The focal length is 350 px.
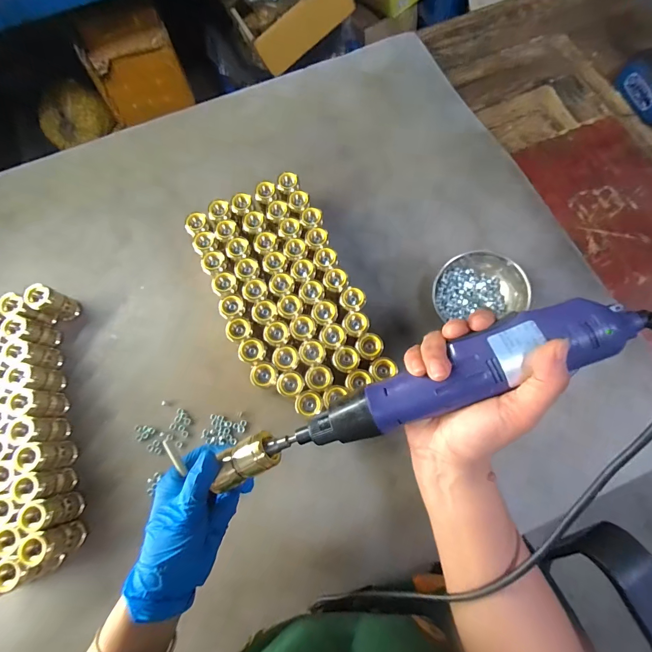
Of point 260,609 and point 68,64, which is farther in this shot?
point 68,64

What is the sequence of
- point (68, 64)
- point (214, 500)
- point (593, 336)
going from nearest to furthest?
point (593, 336) < point (214, 500) < point (68, 64)

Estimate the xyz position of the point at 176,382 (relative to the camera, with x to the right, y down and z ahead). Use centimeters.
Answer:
(-20.2, 7.6, 47.6)

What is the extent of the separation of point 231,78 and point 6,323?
3.570 feet

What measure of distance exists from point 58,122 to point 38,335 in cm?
103.6

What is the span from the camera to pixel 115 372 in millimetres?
478

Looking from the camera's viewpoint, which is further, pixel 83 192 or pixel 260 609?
pixel 83 192

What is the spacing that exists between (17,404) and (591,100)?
0.967m

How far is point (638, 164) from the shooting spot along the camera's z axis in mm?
546

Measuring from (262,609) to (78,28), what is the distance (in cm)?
145.4

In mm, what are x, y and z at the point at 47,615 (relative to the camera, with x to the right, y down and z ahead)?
(-326, 339, 412)

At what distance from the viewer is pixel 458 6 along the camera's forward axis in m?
1.174

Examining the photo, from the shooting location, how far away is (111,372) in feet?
1.569

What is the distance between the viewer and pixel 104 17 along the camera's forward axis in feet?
3.463

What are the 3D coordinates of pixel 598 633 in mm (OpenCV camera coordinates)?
(674, 760, 871)

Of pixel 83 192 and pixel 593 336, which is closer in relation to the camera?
pixel 593 336

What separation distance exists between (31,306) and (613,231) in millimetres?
806

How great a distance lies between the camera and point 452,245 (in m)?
0.514

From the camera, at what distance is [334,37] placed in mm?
1084

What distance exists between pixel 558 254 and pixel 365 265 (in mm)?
276

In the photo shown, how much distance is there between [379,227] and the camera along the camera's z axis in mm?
527

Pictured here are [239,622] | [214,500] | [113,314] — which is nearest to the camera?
[214,500]

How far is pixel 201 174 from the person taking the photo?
527 millimetres
